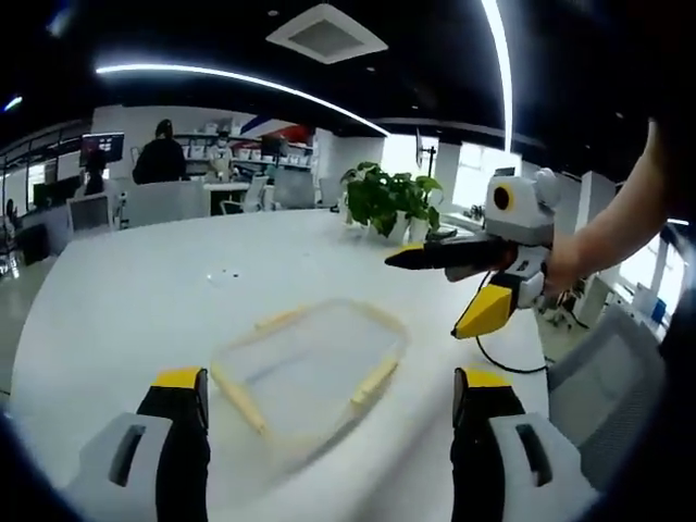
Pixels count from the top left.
How far from the potted plant at <392, 195> is the spot at <289, 196>? No need to be exact. 230 cm
What is the distance between the camera and the spot at <365, 343>? No need to be exact. 31 cm
Need the closer of the potted plant at <392, 195> and the spot at <176, 123> to the camera. The potted plant at <392, 195>
what depth is the spot at <526, 166> at
No need to be exact. 371 cm
The spot at <164, 275> is how far from the camera? No need to be exact. 37 cm
